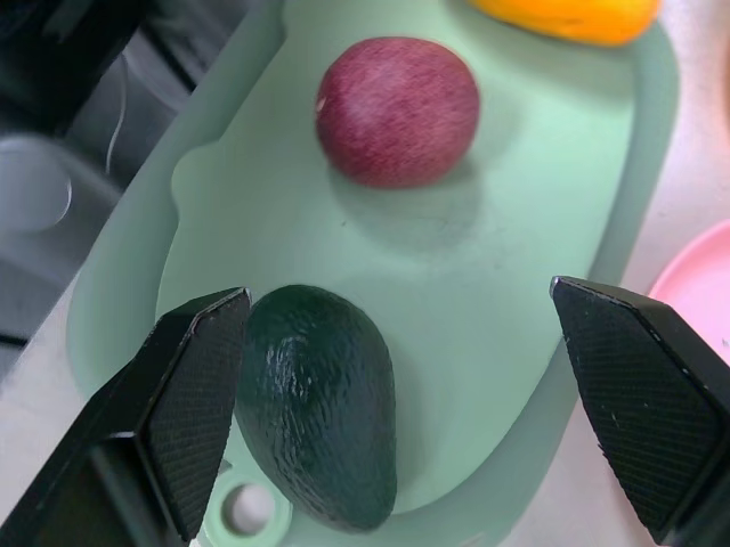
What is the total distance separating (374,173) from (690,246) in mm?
155

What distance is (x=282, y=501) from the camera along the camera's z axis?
17.8cm

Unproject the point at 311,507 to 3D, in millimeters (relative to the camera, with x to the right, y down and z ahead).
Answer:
(-14, 72, 137)

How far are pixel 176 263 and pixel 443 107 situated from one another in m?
0.12

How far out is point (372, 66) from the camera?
0.16 meters

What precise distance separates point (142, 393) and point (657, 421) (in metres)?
0.08

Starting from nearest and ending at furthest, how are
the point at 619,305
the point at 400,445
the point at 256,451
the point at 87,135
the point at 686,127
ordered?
the point at 619,305, the point at 256,451, the point at 400,445, the point at 686,127, the point at 87,135

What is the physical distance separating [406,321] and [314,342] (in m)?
0.07

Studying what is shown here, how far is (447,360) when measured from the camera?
194 mm

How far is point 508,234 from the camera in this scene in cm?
20.7

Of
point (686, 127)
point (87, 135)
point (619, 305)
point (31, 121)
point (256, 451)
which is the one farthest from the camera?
point (87, 135)

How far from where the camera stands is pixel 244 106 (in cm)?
20.3

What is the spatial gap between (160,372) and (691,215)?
254 millimetres

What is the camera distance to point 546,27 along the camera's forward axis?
20.4cm

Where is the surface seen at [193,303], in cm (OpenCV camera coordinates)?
(-3.1, 0.6, 8.3)

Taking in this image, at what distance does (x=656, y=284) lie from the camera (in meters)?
0.20

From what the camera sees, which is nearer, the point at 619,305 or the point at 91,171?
the point at 619,305

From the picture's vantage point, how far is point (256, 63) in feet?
0.69

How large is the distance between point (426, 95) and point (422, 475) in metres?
0.15

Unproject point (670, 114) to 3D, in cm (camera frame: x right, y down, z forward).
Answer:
(16.1, -8.2, 23.1)

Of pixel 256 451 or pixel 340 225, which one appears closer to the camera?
pixel 256 451

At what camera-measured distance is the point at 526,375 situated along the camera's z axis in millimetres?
196
